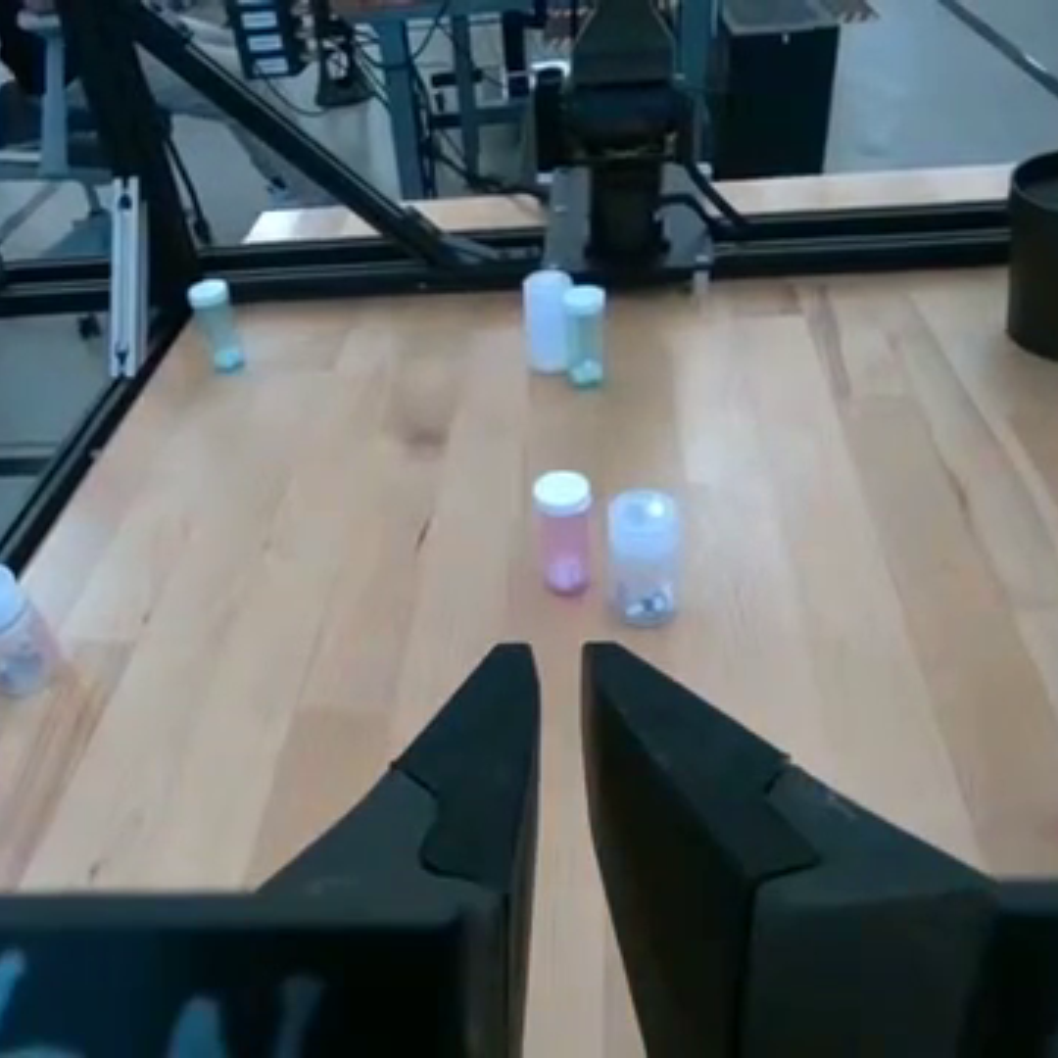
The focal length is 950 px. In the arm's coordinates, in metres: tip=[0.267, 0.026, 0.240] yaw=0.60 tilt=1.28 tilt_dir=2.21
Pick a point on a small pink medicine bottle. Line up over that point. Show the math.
Small pink medicine bottle: at (559, 489)
Where the gripper would land: below the picture
Offset right in the picture ≈ 0.004 m
Offset up in the picture ≈ 0.289 m
Picture right, in the arm's axes = (cos(yaw), sin(yaw)) = (cos(0.60), sin(0.60)) = (0.825, 0.565)
Picture up, in the arm's axes = (-sin(yaw), cos(yaw)) = (-0.565, 0.825)
Move = offset right × picture right + offset up × picture up = 0.004 × (0.825, 0.565) + 0.289 × (-0.565, 0.825) = (-0.160, 0.241) m
Goal = tip + move = (0.267, 0.026) + (-0.160, 0.241) = (0.107, 0.267) m
Distance to move = √((-0.160)² + 0.241²) = 0.289 m
Lined up to begin with (within 0.02 m)? 0.289 ≥ 0.02, so no
